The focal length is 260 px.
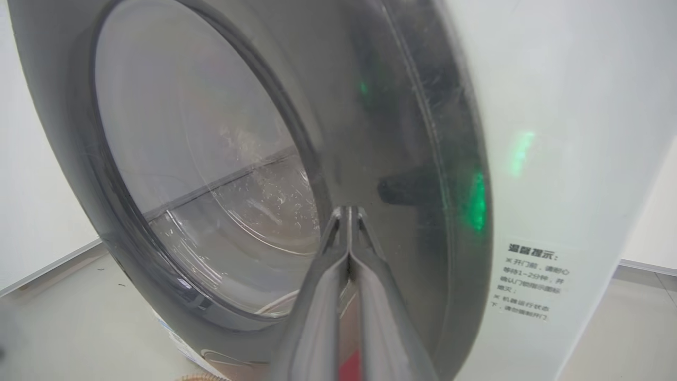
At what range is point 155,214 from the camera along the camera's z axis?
32.0 centimetres

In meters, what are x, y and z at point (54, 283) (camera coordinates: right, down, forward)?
(-0.855, 0.285, 0.741)

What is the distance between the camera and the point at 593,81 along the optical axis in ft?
0.254

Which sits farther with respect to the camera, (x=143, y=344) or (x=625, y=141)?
(x=143, y=344)

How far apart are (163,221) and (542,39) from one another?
0.388 m

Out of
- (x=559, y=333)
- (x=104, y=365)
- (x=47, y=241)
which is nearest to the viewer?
(x=559, y=333)

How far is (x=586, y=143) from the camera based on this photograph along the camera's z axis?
8.4 centimetres

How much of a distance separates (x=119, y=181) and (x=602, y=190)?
39.8 centimetres

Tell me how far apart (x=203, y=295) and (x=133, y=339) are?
470 mm

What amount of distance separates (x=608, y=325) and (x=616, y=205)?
79.7cm

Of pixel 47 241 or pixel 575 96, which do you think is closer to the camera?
pixel 575 96

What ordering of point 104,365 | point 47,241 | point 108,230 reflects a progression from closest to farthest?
point 108,230
point 104,365
point 47,241

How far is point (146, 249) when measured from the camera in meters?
0.316

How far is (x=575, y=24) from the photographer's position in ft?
0.247

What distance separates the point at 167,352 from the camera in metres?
0.558

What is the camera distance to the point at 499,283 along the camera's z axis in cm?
11.7

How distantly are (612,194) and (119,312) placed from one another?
0.925 m

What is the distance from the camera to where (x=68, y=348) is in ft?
1.834

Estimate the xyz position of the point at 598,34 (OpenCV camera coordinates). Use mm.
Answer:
(78, -46, 72)

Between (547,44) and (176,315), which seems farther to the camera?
(176,315)

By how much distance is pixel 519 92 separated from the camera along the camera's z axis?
84 mm

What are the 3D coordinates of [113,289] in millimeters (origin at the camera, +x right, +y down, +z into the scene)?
(-642, 285, 723)
